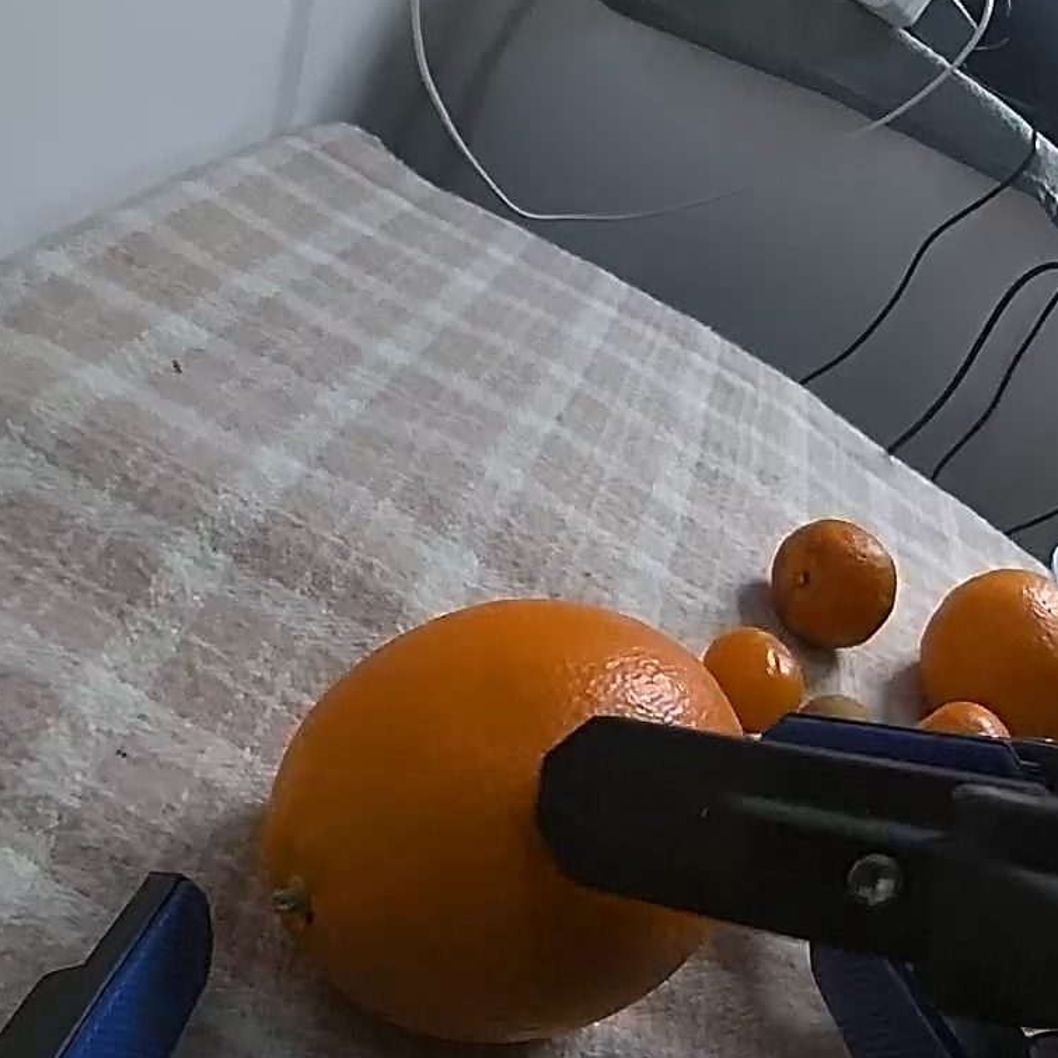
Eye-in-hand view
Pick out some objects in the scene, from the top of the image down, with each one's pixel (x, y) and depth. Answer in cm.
- orange fruit: [834, 586]; 23.8 cm
- orange fruit: [404, 854]; 10.0 cm

